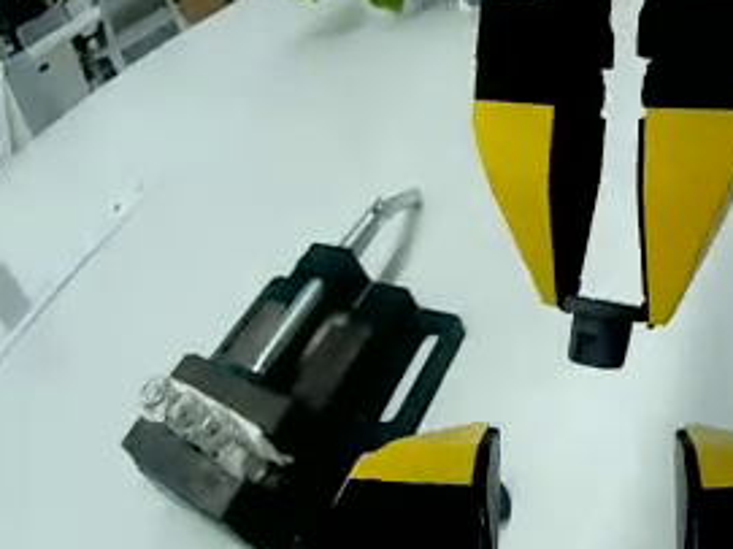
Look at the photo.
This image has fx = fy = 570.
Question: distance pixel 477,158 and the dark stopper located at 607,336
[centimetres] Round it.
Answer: ~30 centimetres

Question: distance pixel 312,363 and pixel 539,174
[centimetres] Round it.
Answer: ~18 centimetres

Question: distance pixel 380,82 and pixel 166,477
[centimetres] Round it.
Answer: ~45 centimetres

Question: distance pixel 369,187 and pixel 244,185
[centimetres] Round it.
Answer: ~13 centimetres

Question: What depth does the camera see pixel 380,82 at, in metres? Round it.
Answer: ~0.57 metres

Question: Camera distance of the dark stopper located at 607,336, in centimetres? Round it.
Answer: ~11 centimetres

